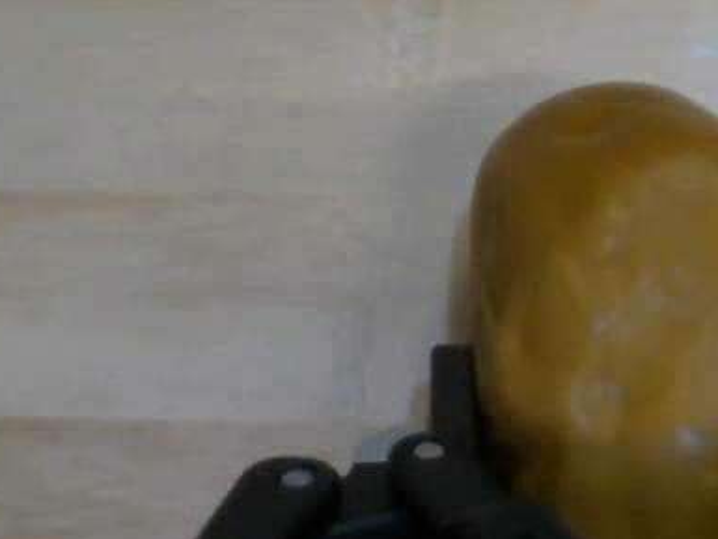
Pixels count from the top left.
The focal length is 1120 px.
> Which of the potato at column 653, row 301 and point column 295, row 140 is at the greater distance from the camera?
point column 295, row 140
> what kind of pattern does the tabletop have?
Pale wood grain with horizontal streaks
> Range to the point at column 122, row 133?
9.9 in
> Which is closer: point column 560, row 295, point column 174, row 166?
point column 560, row 295
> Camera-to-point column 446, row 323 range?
9.0 in
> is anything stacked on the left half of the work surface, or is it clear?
The left side of the surface is clear, apart from part of the gripper at the bottom.
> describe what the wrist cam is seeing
A rounded, shiny yellow-brown object that looks like a potato sits on a light wood surface at the right, with black gripper parts at the bottom.
